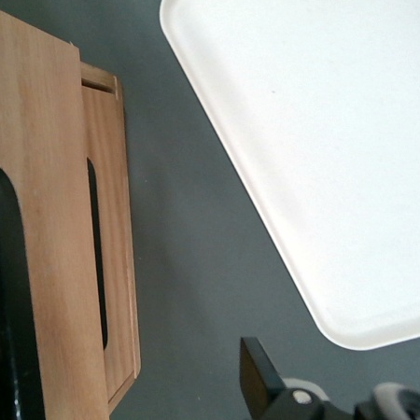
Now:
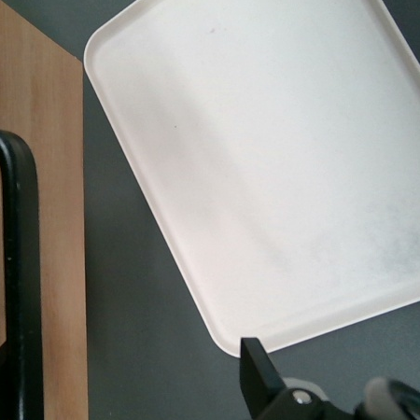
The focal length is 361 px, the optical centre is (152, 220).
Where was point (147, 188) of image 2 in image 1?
[239, 164]
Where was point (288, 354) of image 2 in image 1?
[408, 345]
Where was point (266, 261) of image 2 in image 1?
[385, 244]
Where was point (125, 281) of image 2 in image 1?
[214, 265]
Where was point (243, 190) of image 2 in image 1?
[358, 164]
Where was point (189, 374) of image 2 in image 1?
[288, 362]
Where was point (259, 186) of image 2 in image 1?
[379, 158]
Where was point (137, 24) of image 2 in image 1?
out of view
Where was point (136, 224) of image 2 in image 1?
[226, 204]
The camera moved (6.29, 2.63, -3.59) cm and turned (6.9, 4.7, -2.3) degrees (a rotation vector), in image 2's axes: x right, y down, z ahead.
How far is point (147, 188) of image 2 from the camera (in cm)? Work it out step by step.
Match in image 1: (239, 164)
Lens distortion: small
Without the rotation = (239, 164) rotated by (-6.9, -4.7, 2.3) degrees = (209, 211)
Disparity in x = 209 - 147 = 62 px
Pixels from centre = 209 - 152 = 57 px
Depth = (focal length × move right - pixels from centre × move ahead) / disparity = (361 × 6.29 - 57 × (-3.59)) / 62 = (2270.69 - (-204.63)) / 62 = 2475.32 / 62 = 39.9 cm
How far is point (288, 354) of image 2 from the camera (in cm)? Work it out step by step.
Match in image 1: (408, 345)
Lens distortion: small
Without the rotation = (408, 345) rotated by (-6.9, -4.7, 2.3) degrees = (371, 398)
Disparity in x = 371 - 288 = 83 px
Pixels from centre = 371 - 152 = 219 px
Depth = (focal length × move right - pixels from centre × move ahead) / disparity = (361 × 6.29 - 219 × (-3.59)) / 83 = (2270.69 - (-786.21)) / 83 = 3056.9 / 83 = 36.8 cm
